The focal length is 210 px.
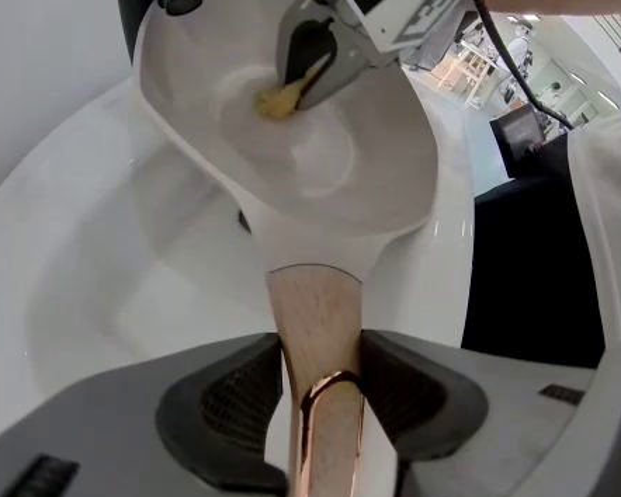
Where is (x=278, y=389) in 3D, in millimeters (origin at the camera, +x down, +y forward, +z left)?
(66, 90, 15)

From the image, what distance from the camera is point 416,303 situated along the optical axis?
0.528 ft

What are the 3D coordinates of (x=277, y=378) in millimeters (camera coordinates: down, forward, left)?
(58, 88, 15)

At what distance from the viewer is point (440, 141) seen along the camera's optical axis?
0.234 meters

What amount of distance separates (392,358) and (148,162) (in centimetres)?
22.8

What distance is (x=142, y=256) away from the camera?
157mm

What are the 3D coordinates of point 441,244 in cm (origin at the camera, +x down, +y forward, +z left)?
(-0.1, 18.0, -12.4)

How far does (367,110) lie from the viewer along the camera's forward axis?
0.771ft

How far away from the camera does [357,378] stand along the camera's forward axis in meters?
0.092

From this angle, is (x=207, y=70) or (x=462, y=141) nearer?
(x=207, y=70)

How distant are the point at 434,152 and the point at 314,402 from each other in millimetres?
256

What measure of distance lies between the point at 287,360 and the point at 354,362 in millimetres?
31

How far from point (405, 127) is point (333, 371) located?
0.878ft

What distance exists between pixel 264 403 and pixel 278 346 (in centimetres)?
2.5

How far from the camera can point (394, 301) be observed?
160mm

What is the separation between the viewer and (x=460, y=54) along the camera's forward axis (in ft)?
2.841

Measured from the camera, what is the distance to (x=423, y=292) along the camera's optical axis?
0.164 m

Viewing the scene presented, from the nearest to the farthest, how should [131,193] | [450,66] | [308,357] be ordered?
[308,357]
[131,193]
[450,66]

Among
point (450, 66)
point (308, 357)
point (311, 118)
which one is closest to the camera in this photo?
point (308, 357)

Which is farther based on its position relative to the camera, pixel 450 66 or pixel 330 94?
pixel 450 66

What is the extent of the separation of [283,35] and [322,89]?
0.068 meters

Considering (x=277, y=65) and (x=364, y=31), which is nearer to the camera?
(x=364, y=31)

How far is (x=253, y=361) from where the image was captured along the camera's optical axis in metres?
0.069
